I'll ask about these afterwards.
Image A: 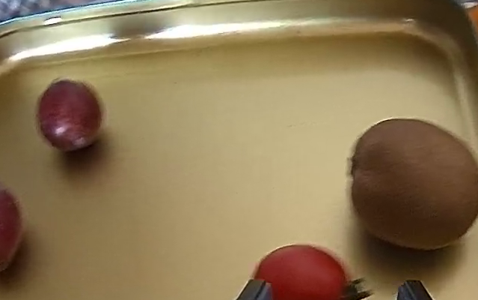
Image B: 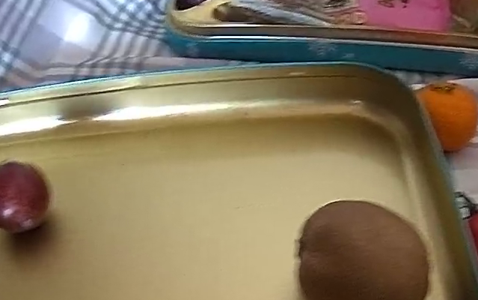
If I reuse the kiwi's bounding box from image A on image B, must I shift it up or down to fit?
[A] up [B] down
[B] down
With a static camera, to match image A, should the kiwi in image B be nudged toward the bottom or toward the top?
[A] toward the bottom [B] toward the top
[B] toward the top
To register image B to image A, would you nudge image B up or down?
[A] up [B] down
[A] up
